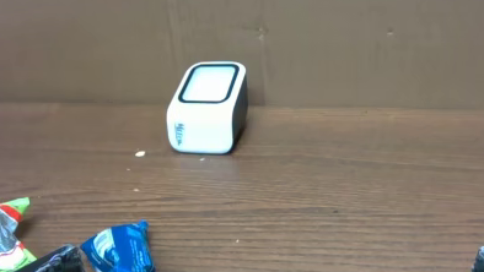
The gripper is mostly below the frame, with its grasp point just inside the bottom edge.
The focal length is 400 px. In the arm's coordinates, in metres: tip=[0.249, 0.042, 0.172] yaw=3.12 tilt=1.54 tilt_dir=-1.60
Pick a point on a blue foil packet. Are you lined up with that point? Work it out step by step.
Blue foil packet: at (116, 248)
Going straight down, the gripper lands: below the picture
Gap right in the picture ≈ -0.136 m
Gap up in the picture ≈ 0.166 m
Picture right, in the arm's axes = (cos(yaw), sin(yaw)) = (cos(3.12), sin(3.12)) = (-1.000, 0.022)
Picture up, in the arm's axes = (-sin(yaw), cos(yaw)) = (-0.022, -1.000)
Move = gap right * picture right + gap up * picture up = -0.136 * (-1.000, 0.022) + 0.166 * (-0.022, -1.000) = (0.132, -0.169) m
Goal = tip + move = (0.249, 0.042) + (0.132, -0.169) = (0.381, -0.127) m
Length of the move = sqrt(0.132^2 + (-0.169)^2) = 0.214 m
Lined up (within 0.02 m)? 0.214 >= 0.02, so no
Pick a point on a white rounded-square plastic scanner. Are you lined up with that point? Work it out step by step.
White rounded-square plastic scanner: at (206, 110)
Going straight down, the gripper lands: below the picture
Gap right in the picture ≈ -0.099 m
Gap up in the picture ≈ 0.398 m
Picture right, in the arm's axes = (cos(yaw), sin(yaw)) = (cos(3.12), sin(3.12)) = (-1.000, 0.022)
Picture up, in the arm's axes = (-sin(yaw), cos(yaw)) = (-0.022, -1.000)
Move = gap right * picture right + gap up * picture up = -0.099 * (-1.000, 0.022) + 0.398 * (-0.022, -1.000) = (0.090, -0.400) m
Goal = tip + move = (0.249, 0.042) + (0.090, -0.400) = (0.339, -0.358) m
Length of the move = sqrt(0.090^2 + (-0.400)^2) = 0.410 m
Lined up (within 0.02 m)? 0.410 >= 0.02, so no
